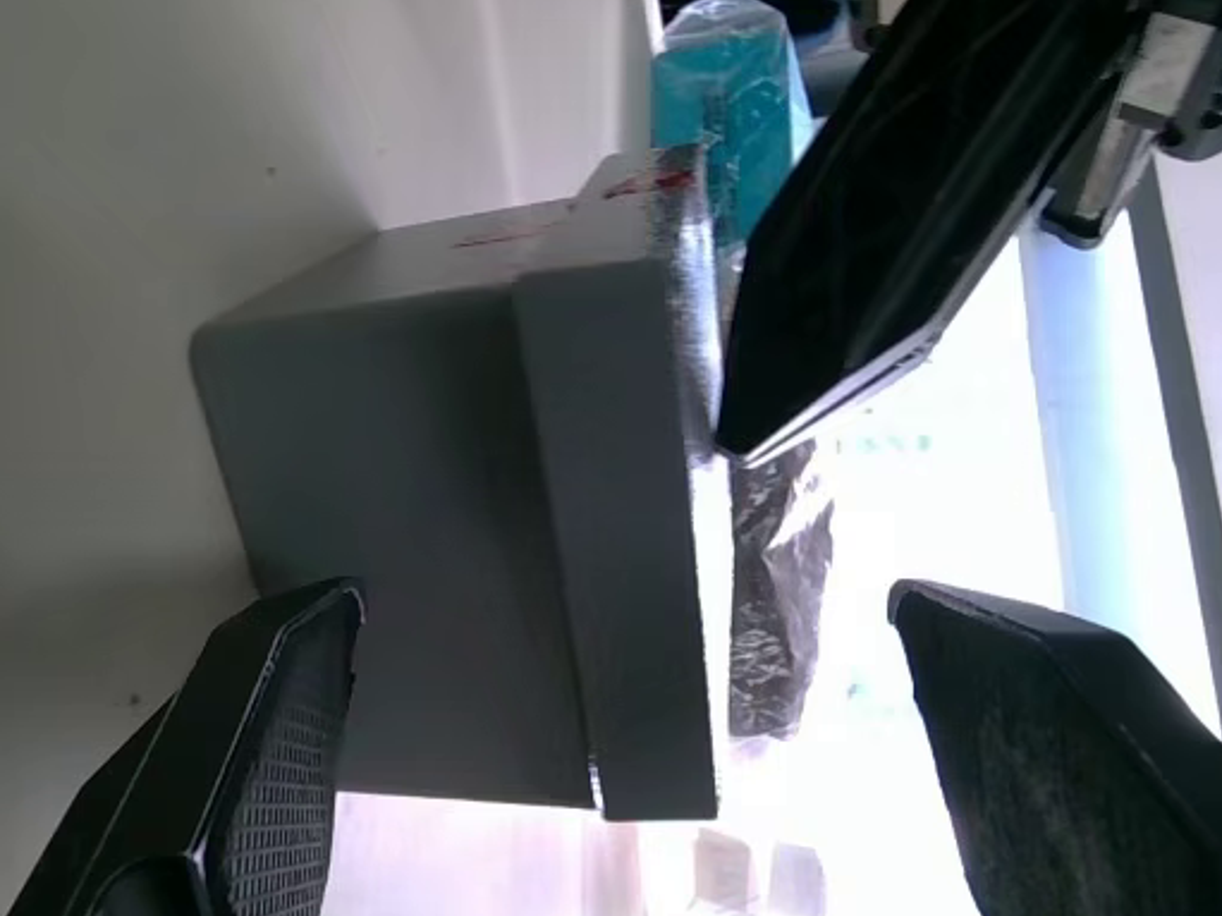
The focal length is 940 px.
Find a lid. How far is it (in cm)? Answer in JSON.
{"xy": [943, 142], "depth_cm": 11.1}
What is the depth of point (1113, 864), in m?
0.065
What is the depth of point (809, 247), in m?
0.115
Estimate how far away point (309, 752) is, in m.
0.083
